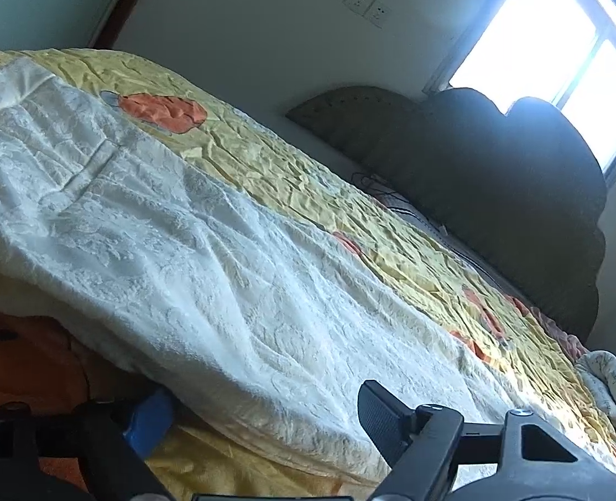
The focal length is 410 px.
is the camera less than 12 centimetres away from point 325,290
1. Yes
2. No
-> 2
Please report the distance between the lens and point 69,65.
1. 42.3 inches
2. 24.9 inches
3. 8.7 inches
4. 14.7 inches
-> 4
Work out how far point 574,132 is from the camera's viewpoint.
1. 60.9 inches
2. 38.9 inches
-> 1
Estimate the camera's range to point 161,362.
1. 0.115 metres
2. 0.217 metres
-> 1
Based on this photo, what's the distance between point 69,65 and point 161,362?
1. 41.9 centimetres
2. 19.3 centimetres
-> 1
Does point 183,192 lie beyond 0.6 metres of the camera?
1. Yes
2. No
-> 2
